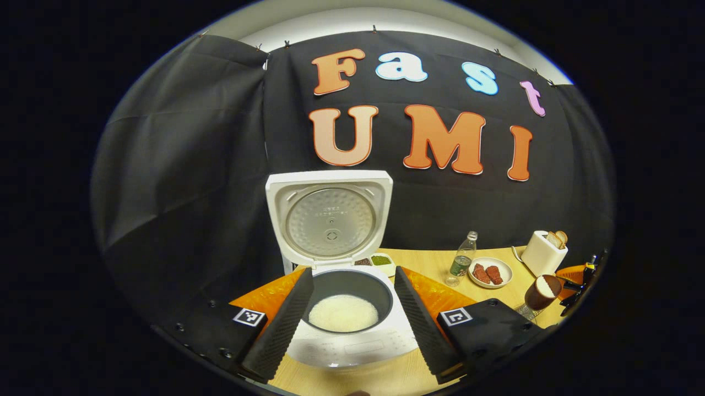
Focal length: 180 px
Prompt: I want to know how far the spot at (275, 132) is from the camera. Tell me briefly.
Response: Maybe 89.5 centimetres.

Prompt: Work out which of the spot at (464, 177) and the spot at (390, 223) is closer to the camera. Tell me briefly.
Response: The spot at (464, 177), I think.

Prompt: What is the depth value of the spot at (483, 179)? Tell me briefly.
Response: It's about 60.7 centimetres away.

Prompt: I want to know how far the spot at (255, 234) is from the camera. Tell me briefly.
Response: Looks like 89.6 centimetres.

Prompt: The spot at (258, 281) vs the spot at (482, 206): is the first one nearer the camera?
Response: nope

